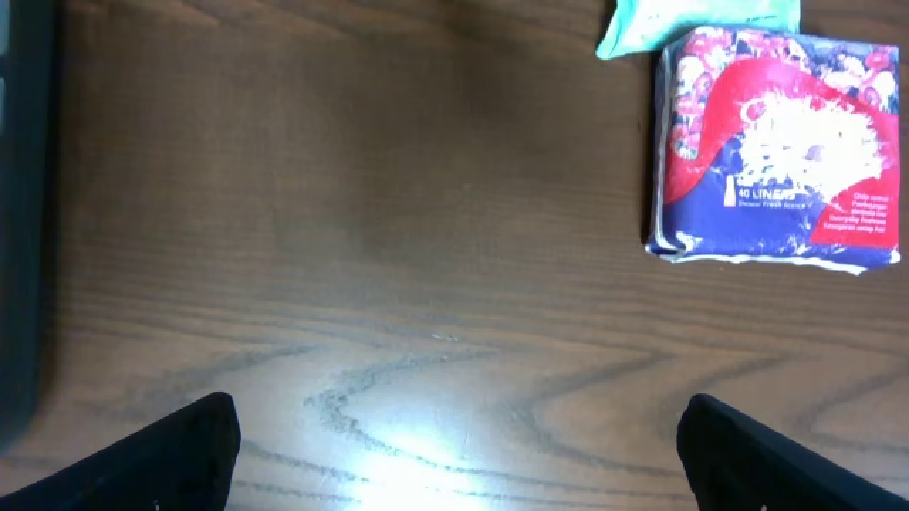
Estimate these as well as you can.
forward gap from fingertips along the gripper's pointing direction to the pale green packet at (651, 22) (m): 0.252
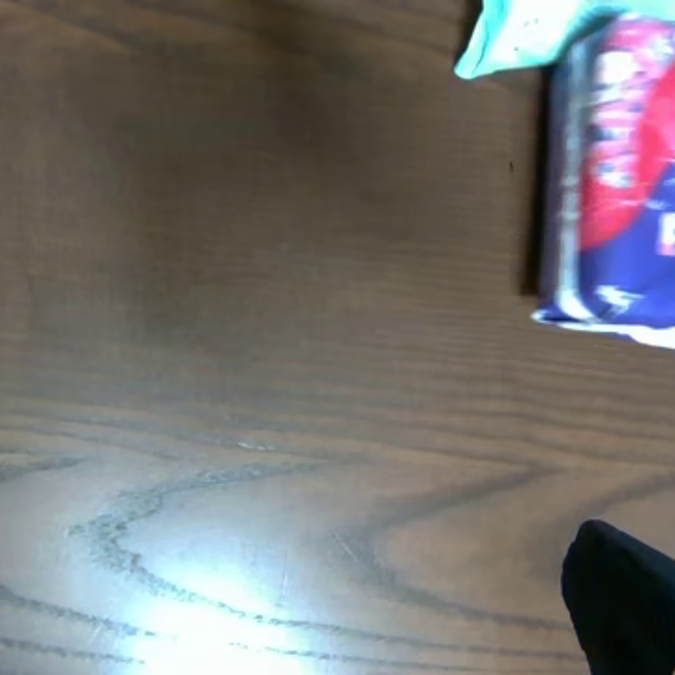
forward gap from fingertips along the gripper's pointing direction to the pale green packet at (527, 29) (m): 0.253
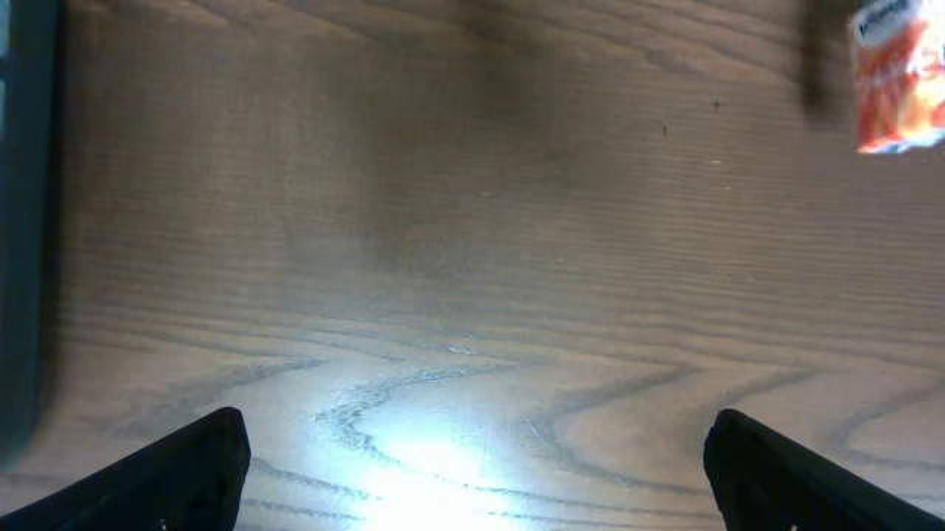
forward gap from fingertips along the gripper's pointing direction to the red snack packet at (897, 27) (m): 0.190
